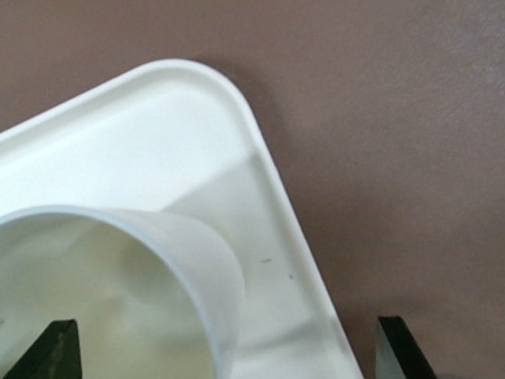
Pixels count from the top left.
claw alignment to the tray at <168, 128>:
2.5 cm to the left, then 6.1 cm up
the cup at <102, 311> from gripper fingertips:
5.5 cm
